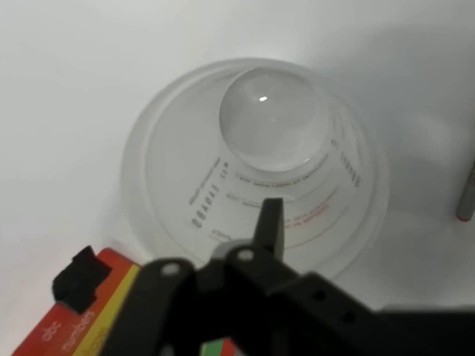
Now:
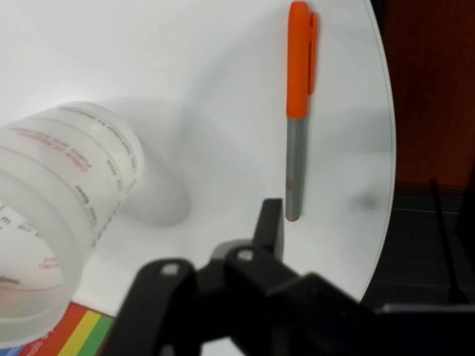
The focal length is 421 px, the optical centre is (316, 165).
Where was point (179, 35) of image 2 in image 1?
[412, 15]
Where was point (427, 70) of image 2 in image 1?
hidden
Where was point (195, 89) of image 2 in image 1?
[408, 72]
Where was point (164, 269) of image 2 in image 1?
on the gripper
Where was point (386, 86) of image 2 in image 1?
out of view
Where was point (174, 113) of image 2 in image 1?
[378, 95]
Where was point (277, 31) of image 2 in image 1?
out of view
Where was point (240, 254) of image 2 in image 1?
on the gripper
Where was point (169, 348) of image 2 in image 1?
on the gripper
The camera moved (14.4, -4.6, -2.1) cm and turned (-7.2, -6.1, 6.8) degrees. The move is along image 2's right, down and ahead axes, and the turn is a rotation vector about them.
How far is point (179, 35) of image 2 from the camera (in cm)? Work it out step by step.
Match in image 1: (412, 15)
Lens distortion: small
With the camera's turn undone = (412, 15) rotated by (7.2, 6.1, -6.8) degrees = (444, -68)
Shift in x = 444 - 179 = 265 px
Pixels from centre = 444 - 316 = 128 px
Depth = (focal length * move right - pixels from centre * move ahead) / shift = (421 * 14.4 - 128 * (-2.1)) / 265 = (6062.4 - (-268.8)) / 265 = 6331.2 / 265 = 23.9 cm
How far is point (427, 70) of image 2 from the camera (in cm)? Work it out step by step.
Match in image 1: hidden, so can't triangulate
Depth ≈ 102.5 cm
